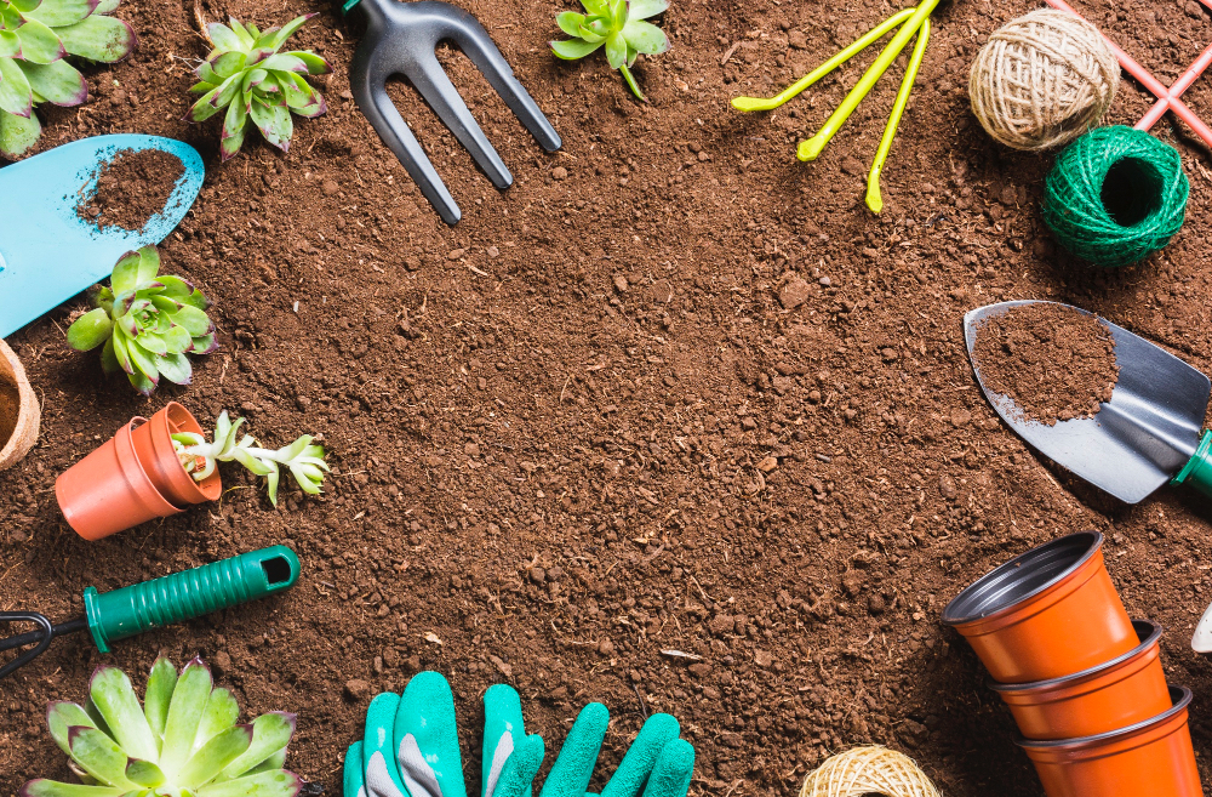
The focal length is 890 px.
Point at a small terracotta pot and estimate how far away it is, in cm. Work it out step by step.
Pixel: (1045, 614)
Opposite edges: (943, 621), (1118, 597)
Size in the image = sqrt((1118 - 943)^2 + (621 - 597)^2) = 177 px
True size ≈ 9.0 cm
Distance = focal length * true size / size in the image = 890 * 9.0 / 177 = 45.3 cm
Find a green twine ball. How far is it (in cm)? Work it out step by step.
Pixel: (1116, 195)
Opposite edges: (1051, 227), (1182, 163)
Size in the image = sqrt((1182 - 1051)^2 + (227 - 163)^2) = 146 px
True size ≈ 7.9 cm
Distance = focal length * true size / size in the image = 890 * 7.9 / 146 = 48.2 cm
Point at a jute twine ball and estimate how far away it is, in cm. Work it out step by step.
Pixel: (1042, 80)
Opposite edges: (976, 115), (1108, 46)
Size in the image = sqrt((1108 - 976)^2 + (115 - 46)^2) = 149 px
True size ≈ 8.1 cm
Distance = focal length * true size / size in the image = 890 * 8.1 / 149 = 48.4 cm
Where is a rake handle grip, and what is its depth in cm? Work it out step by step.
Pixel: (188, 593)
Opposite edges: (89, 622), (297, 562)
Size in the image = sqrt((297 - 89)^2 + (622 - 562)^2) = 216 px
True size ≈ 11.9 cm
Distance = focal length * true size / size in the image = 890 * 11.9 / 216 = 49.0 cm
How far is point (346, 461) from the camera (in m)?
0.528
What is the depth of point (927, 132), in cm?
53.2
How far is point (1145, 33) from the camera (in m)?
0.534
